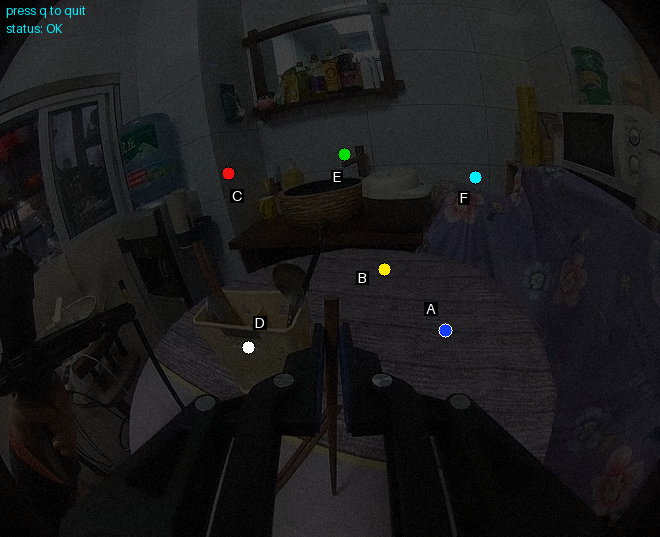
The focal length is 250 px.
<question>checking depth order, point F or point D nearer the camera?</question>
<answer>Pretty sure it's point D.</answer>
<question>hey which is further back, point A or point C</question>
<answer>It would be point C.</answer>
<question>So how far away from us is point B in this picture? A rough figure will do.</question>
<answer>Close to 62 centimetres.</answer>
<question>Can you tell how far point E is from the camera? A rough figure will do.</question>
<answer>118 centimetres, roughly.</answer>
